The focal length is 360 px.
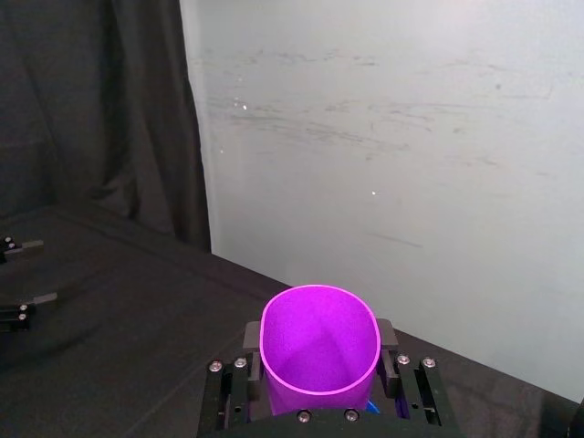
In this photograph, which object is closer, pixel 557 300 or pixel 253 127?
pixel 557 300

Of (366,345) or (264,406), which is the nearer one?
(366,345)

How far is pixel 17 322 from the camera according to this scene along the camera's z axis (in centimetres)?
31.7

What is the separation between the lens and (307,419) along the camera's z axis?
116 millimetres

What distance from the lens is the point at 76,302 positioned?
1.556 feet

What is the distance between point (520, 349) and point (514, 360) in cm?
3.2

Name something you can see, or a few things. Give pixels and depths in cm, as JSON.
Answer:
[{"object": "dark curtain", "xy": [91, 138], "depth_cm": 77.2}]

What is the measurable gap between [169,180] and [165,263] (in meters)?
0.39

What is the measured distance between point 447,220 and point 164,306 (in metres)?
0.49

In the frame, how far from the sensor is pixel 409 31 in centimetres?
56.6

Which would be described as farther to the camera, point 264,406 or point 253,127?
point 253,127

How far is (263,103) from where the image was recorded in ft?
2.53

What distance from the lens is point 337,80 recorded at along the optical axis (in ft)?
2.17

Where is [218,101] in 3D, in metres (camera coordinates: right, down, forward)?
(-0.180, -0.288, 0.839)

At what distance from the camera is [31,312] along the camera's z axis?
329 mm

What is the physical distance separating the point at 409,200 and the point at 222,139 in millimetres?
472

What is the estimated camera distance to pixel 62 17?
671mm

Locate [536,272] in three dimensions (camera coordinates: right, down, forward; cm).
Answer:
(39.8, 7.9, 59.0)
